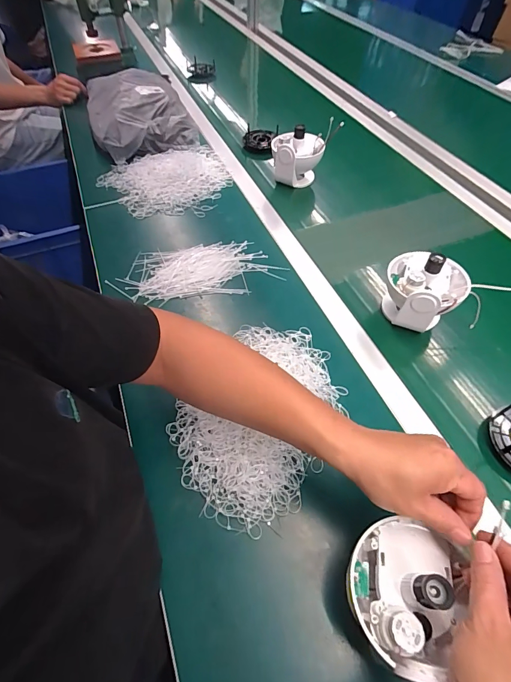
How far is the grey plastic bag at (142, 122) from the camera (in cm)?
92.7
